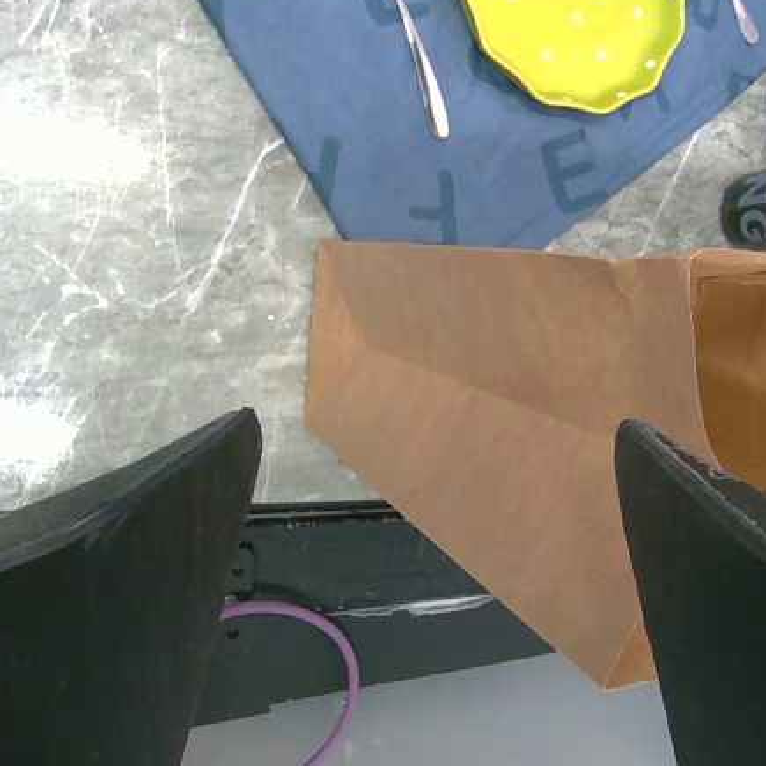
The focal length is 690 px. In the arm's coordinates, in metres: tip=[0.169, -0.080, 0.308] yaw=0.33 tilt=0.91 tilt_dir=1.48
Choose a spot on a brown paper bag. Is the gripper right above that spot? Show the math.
Brown paper bag: at (478, 374)
Spot straight below the gripper: (221, 342)
Gap right in the picture ≈ 0.070 m
Gap up in the picture ≈ -0.002 m
Picture right, in the arm's axes = (cos(yaw), sin(yaw)) = (cos(0.33), sin(0.33)) = (0.946, 0.324)
Picture up, in the arm's axes = (-sin(yaw), cos(yaw)) = (-0.324, 0.946)
Move = gap right × picture right + gap up × picture up = 0.070 × (0.946, 0.324) + (-0.002) × (-0.324, 0.946) = (0.067, 0.021) m
Goal = tip + move = (0.169, -0.080) + (0.067, 0.021) = (0.236, -0.059) m
Distance to move = √(0.067² + 0.021²) = 0.070 m
Lined up (within 0.02 m)? 0.070 ≥ 0.02, so no
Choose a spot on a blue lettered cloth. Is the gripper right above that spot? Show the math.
Blue lettered cloth: at (307, 18)
Spot straight below the gripper: (221, 342)
Gap right in the picture ≈ 0.048 m
Gap up in the picture ≈ 0.196 m
Picture right, in the arm's axes = (cos(yaw), sin(yaw)) = (cos(0.33), sin(0.33)) = (0.946, 0.324)
Picture up, in the arm's axes = (-sin(yaw), cos(yaw)) = (-0.324, 0.946)
Move = gap right × picture right + gap up × picture up = 0.048 × (0.946, 0.324) + 0.196 × (-0.324, 0.946) = (-0.018, 0.201) m
Goal = tip + move = (0.169, -0.080) + (-0.018, 0.201) = (0.151, 0.121) m
Distance to move = √((-0.018)² + 0.201²) = 0.202 m
Lined up (within 0.02 m)? 0.202 ≥ 0.02, so no
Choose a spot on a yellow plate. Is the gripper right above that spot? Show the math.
Yellow plate: at (573, 0)
Spot straight below the gripper: (221, 342)
Gap right in the picture ≈ 0.239 m
Gap up in the picture ≈ 0.243 m
Picture right, in the arm's axes = (cos(yaw), sin(yaw)) = (cos(0.33), sin(0.33)) = (0.946, 0.324)
Picture up, in the arm's axes = (-sin(yaw), cos(yaw)) = (-0.324, 0.946)
Move = gap right × picture right + gap up × picture up = 0.239 × (0.946, 0.324) + 0.243 × (-0.324, 0.946) = (0.147, 0.307) m
Goal = tip + move = (0.169, -0.080) + (0.147, 0.307) = (0.316, 0.227) m
Distance to move = √(0.147² + 0.307²) = 0.340 m
Lined up (within 0.02 m)? 0.340 ≥ 0.02, so no
